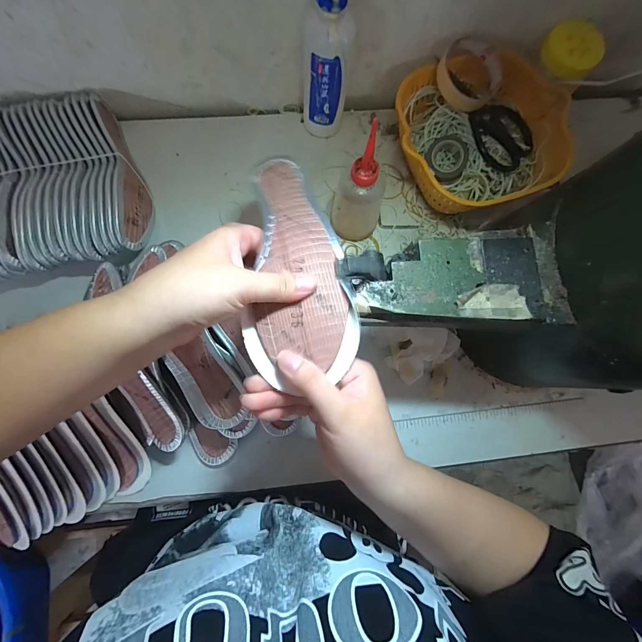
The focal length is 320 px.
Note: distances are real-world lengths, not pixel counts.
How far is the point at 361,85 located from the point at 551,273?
0.367 m

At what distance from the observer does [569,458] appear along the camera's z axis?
109.3 centimetres

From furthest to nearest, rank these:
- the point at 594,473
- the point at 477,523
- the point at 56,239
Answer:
1. the point at 594,473
2. the point at 56,239
3. the point at 477,523

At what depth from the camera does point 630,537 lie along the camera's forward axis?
1.025 meters

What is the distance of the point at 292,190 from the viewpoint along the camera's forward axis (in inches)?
11.73

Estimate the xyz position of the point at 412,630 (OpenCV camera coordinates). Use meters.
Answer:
(0.055, 0.186, 0.192)

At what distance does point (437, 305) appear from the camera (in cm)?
25.8

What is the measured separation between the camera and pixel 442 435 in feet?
1.383

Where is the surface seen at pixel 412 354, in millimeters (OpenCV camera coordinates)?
(120, 44, 420)

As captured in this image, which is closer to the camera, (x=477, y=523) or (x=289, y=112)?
(x=477, y=523)

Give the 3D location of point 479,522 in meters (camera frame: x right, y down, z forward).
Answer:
(0.129, 0.164, 0.261)

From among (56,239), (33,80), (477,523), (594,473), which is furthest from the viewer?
(594,473)

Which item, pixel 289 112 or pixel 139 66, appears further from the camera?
pixel 289 112

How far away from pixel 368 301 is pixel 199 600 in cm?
22.8

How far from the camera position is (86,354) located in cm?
18.0

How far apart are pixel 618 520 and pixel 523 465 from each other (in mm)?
304

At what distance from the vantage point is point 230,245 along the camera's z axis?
225 mm

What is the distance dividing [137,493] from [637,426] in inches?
26.01

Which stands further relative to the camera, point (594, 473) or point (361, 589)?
point (594, 473)

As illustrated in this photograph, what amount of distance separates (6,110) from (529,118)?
0.668 metres

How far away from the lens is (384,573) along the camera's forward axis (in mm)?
232

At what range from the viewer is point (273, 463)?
412 mm

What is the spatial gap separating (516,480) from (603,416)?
0.864 meters
